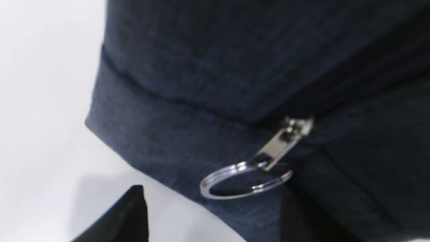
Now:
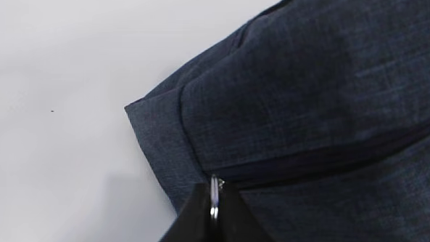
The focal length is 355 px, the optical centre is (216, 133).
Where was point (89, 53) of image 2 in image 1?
[12, 33]
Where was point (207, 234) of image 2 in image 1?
on the gripper
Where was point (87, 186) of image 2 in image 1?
[73, 217]
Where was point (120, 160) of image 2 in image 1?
[107, 165]
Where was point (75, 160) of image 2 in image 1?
[43, 189]
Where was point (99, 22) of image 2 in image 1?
out of view
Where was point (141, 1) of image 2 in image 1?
out of view
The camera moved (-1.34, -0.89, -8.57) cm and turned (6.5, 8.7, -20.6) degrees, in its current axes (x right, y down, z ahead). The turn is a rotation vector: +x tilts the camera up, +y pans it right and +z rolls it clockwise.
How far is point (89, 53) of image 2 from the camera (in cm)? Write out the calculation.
In image 1: (12, 33)
Lens distortion: small
Without the rotation = (12, 33) rotated by (-6.5, -8.7, 20.6) degrees = (-10, -11)
Shift in x = -10 - 89 = -99 px
Pixels from centre = -10 - 216 = -226 px
Depth = (focal length · move right - pixels from centre · move ahead) / shift = (355 · (-1.34) - (-226) · (-8.57)) / (-99) = (-475.7 - 1936.82) / (-99) = -2412.52 / (-99) = 24.4 cm
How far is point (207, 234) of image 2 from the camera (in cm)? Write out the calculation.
In image 1: it moves with the camera, so can't triangulate
Estimated depth ≈ 9.6 cm
